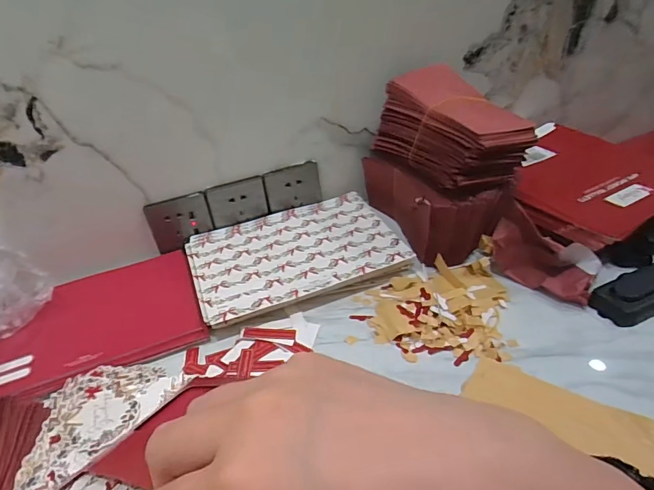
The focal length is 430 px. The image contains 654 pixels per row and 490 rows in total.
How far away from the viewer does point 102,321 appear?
1.885 feet

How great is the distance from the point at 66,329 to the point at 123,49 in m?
0.36

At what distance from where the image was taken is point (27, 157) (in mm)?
494

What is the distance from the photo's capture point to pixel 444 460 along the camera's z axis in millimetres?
144

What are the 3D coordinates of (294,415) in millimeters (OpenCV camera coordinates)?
(-11, 58, 144)

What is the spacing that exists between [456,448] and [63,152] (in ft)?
1.79

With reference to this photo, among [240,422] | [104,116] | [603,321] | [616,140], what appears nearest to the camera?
[240,422]

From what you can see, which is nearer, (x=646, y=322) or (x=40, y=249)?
(x=646, y=322)

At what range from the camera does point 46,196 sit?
517 mm

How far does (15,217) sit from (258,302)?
326 mm

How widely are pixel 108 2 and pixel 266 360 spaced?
0.43 metres

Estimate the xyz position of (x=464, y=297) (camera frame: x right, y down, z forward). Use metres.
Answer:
(0.157, 0.060, 0.495)

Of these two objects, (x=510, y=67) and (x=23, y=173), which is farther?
(x=510, y=67)

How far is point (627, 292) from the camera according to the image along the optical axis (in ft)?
1.54

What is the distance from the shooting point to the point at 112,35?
0.48 meters

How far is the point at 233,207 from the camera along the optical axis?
0.62m

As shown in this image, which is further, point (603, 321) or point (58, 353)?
point (58, 353)

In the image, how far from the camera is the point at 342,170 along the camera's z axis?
662 millimetres

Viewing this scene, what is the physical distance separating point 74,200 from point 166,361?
0.810 feet

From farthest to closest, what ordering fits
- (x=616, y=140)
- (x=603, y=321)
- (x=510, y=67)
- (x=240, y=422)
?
(x=616, y=140) → (x=510, y=67) → (x=603, y=321) → (x=240, y=422)

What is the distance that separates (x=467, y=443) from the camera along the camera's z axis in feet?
0.49

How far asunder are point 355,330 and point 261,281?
13.0 cm

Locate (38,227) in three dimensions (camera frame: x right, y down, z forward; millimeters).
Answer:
(-367, -23, 524)
